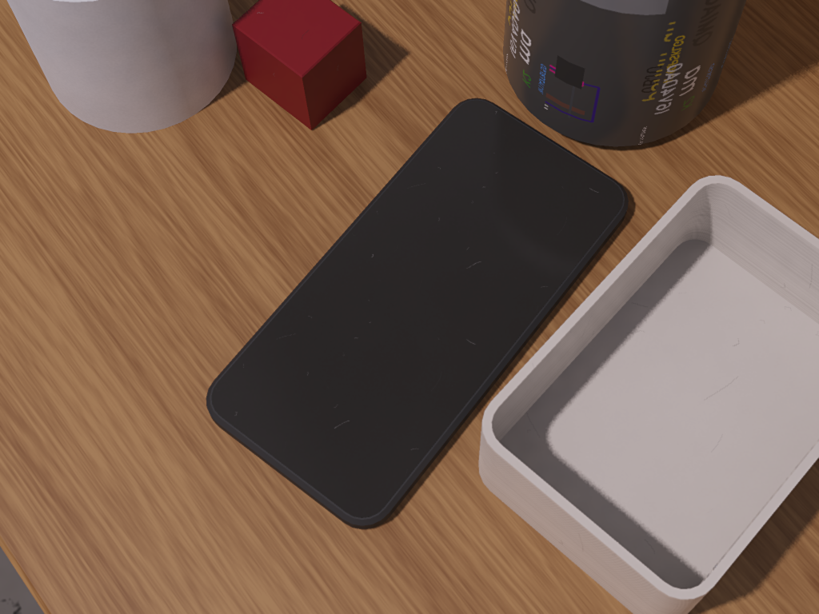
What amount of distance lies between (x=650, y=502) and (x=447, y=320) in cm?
8.6

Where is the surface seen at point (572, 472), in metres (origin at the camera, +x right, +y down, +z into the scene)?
(0.051, 0.052, 0.404)

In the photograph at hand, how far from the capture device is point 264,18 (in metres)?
0.437

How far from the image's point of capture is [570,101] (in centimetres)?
42.9

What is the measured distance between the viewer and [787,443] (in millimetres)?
405

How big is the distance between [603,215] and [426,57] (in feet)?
0.301

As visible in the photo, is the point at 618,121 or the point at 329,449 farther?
the point at 618,121

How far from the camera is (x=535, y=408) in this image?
412 mm

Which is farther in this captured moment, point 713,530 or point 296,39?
point 296,39

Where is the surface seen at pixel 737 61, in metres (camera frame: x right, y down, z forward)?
(0.118, -0.089, 0.466)

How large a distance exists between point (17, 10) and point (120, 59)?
35 millimetres

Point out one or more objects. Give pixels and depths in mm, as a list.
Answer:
- block [301, 54]: 431 mm

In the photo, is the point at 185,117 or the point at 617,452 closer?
the point at 617,452

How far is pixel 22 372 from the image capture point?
16.72 inches

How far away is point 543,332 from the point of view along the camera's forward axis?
1.397 ft

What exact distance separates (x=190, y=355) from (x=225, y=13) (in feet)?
0.398

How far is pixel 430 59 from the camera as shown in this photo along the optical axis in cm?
47.0

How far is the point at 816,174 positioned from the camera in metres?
0.447
